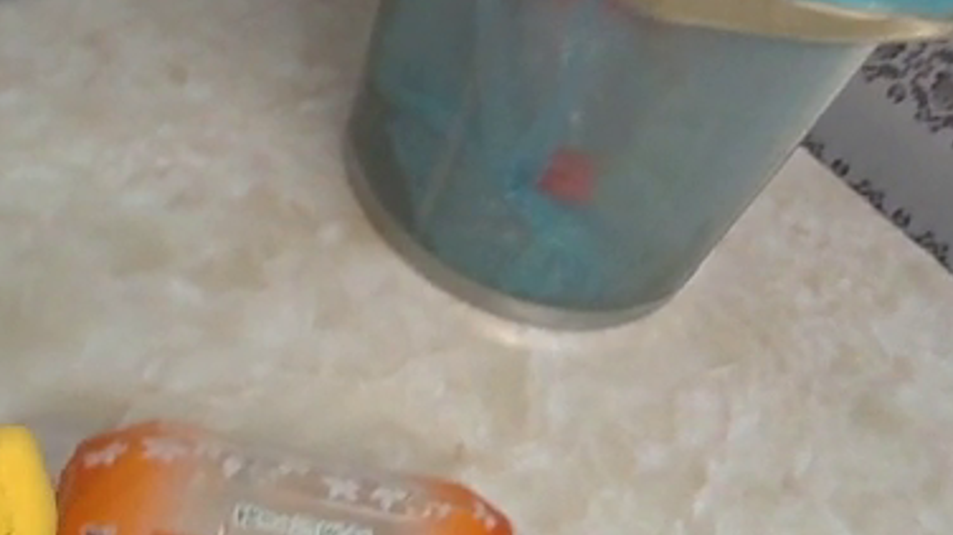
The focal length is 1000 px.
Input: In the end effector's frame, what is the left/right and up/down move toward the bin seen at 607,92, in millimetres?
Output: 26 mm right, 96 mm down
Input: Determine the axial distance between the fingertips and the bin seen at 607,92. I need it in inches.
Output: approximately 12 in
